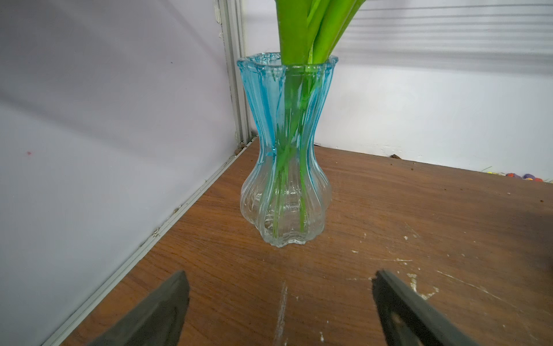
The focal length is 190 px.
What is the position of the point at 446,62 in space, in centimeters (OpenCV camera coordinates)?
(30.9, -18.6, 35.6)

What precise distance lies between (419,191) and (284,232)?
0.841ft

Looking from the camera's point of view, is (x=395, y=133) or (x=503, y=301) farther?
(x=395, y=133)

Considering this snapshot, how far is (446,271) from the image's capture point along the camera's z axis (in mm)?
221

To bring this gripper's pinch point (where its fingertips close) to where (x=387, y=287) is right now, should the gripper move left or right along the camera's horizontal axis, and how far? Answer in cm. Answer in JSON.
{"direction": "right", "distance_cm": 4.5}

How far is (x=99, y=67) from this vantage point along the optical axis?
0.718 feet

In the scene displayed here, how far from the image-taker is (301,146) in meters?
0.187

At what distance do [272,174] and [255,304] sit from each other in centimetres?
12.6

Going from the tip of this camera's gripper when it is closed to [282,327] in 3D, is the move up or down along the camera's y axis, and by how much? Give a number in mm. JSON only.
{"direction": "down", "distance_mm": 88}

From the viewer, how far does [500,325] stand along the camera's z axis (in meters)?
0.181

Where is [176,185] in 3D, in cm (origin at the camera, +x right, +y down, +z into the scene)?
(-18.4, 2.6, 35.1)

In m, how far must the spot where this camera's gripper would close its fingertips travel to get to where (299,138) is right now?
0.117

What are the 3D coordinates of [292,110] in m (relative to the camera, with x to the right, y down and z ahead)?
(0.012, -0.047, 0.161)

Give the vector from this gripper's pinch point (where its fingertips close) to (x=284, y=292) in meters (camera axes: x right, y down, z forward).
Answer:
(0.007, 0.071, 0.111)

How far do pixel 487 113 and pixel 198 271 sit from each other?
55.2cm

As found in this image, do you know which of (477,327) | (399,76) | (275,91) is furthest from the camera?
(399,76)

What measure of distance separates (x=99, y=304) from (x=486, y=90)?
2.116 feet

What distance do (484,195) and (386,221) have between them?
190 mm

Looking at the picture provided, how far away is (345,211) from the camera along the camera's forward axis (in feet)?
0.975

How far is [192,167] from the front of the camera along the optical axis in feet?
1.250

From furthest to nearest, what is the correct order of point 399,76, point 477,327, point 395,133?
point 395,133 → point 399,76 → point 477,327

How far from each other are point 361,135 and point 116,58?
452mm

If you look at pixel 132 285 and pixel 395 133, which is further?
pixel 395 133

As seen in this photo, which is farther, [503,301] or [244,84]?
[503,301]

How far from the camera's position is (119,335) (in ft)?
0.204

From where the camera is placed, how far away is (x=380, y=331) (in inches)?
7.03

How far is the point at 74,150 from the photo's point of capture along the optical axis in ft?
0.690
